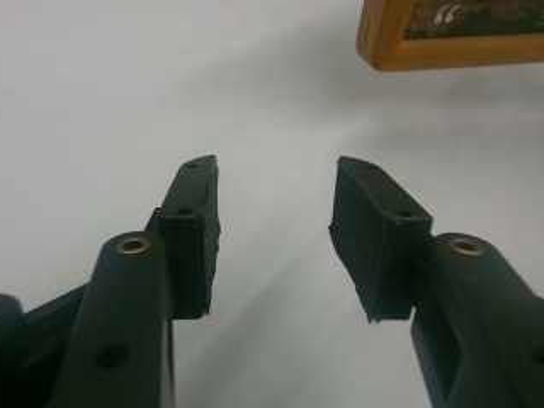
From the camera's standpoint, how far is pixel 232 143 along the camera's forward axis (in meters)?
0.187

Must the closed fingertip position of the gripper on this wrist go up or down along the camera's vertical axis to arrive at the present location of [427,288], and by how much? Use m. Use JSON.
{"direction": "down", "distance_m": 0.022}

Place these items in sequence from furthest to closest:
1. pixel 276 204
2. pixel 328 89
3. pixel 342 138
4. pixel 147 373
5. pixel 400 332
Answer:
pixel 328 89 > pixel 342 138 > pixel 276 204 > pixel 400 332 > pixel 147 373

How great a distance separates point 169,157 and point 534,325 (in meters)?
0.152

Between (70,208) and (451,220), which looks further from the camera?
(451,220)

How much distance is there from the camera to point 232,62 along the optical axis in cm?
23.4

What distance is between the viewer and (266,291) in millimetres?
140

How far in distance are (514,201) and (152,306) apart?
0.202 metres

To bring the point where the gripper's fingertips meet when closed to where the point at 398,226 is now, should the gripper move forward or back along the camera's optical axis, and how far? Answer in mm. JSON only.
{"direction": "back", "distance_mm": 29}

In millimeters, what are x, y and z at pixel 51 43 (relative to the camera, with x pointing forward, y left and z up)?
(215, 133, 97)

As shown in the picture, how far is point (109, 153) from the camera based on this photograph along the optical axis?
169mm

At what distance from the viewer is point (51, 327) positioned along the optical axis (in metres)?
0.065

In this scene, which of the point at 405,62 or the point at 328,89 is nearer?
the point at 405,62

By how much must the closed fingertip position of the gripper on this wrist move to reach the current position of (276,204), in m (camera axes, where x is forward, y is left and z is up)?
(0.060, -0.002, -0.005)

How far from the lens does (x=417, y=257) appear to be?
0.269 ft

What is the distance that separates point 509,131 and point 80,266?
25.3 centimetres

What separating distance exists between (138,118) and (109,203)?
0.056 m

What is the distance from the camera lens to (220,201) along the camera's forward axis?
163 millimetres

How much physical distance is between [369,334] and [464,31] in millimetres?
142

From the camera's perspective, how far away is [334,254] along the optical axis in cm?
15.6

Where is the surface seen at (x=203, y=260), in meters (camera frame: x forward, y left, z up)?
(0.083, 0.016, -0.013)

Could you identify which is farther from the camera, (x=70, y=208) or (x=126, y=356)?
(x=70, y=208)

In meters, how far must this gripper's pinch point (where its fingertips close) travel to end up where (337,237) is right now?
0.025

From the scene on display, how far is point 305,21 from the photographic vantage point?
0.287 metres

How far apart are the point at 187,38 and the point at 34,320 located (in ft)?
0.732

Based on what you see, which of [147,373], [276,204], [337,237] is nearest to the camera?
[147,373]

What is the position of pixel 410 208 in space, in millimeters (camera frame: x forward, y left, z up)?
(83, -30, -1)
